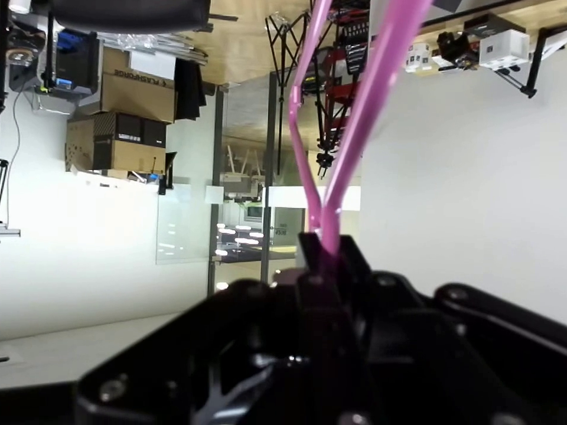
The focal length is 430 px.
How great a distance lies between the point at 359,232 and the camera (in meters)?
2.503

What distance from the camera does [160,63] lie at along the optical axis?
3764 mm

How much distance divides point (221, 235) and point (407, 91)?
3.094 meters

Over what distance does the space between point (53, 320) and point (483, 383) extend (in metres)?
4.352

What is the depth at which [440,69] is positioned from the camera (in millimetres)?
2079

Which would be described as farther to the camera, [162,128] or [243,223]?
[243,223]

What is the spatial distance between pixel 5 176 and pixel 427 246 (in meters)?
2.648

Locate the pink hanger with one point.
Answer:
(370, 112)

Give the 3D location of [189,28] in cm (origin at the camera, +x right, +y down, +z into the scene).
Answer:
(-15.0, -29.2, 67.7)

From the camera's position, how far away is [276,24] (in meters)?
3.319

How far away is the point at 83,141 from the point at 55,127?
324 mm

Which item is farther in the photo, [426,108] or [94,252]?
[94,252]

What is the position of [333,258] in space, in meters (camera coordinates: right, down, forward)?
(0.017, 0.016, 0.152)

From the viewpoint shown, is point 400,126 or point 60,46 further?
point 60,46

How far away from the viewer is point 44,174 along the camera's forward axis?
361.0 cm

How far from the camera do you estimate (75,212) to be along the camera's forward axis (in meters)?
3.834

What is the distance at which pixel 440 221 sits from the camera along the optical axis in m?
2.233

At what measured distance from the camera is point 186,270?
188.15 inches
